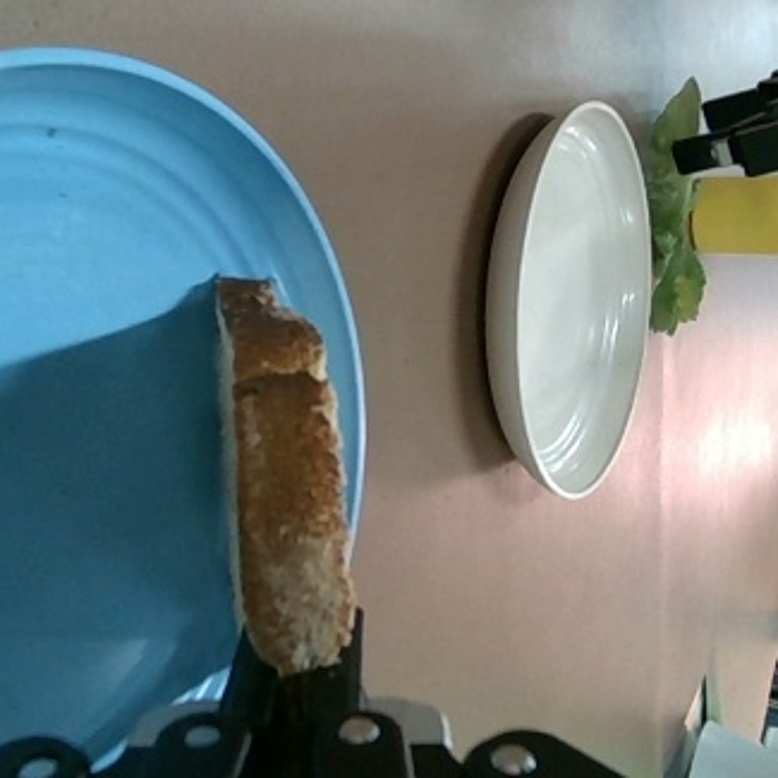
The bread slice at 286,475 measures 1.9 cm across.
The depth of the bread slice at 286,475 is 14.6 cm.
